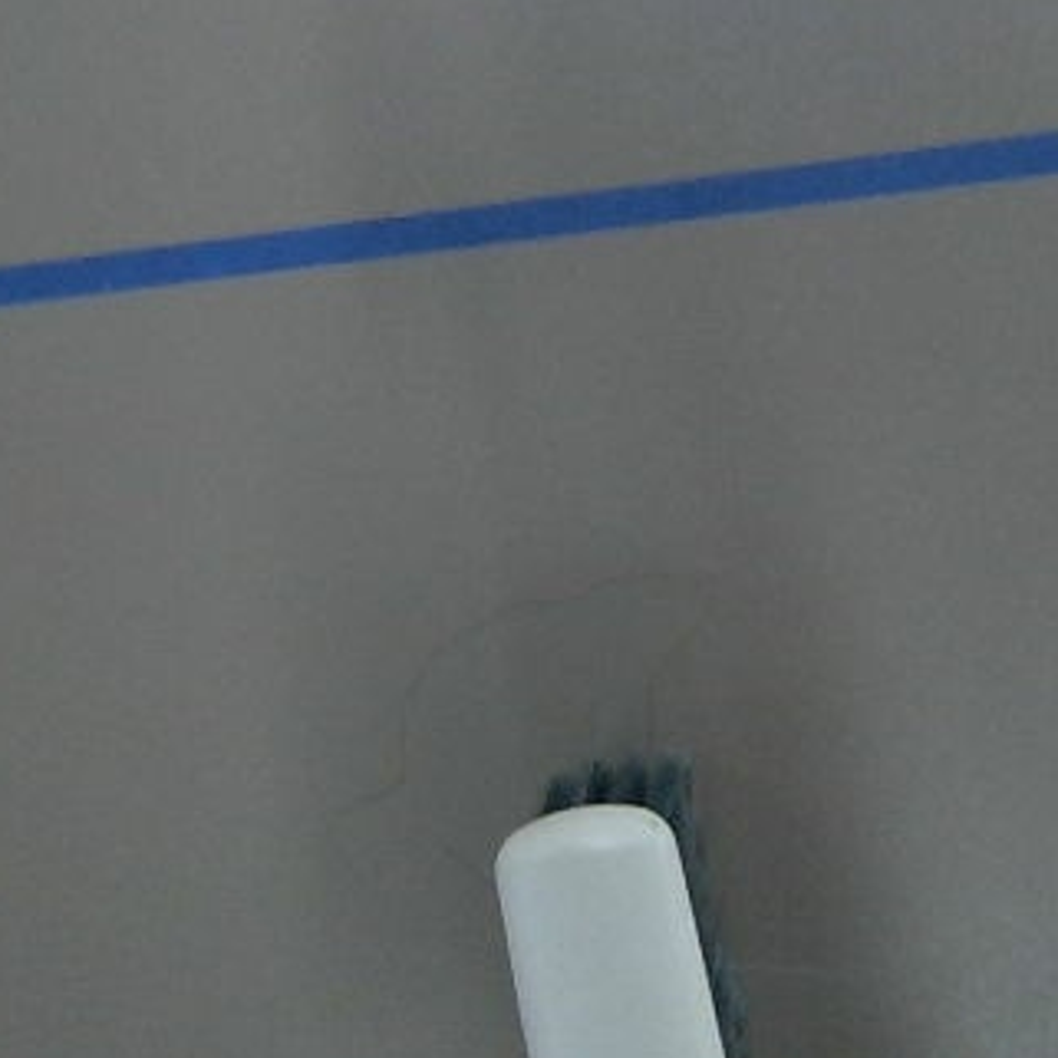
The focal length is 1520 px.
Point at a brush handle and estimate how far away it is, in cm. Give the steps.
Position in the image: (611, 977)
Edge pixels: (514, 980), (698, 945)
Size in the image = sqrt((698 - 514)^2 + (980 - 945)^2) = 187 px
True size: about 3.7 cm
Depth = focal length * true size / size in the image = 1520 * 3.7 / 187 = 30.1 cm
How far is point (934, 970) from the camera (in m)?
0.346
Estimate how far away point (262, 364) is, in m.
0.379
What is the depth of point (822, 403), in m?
0.362
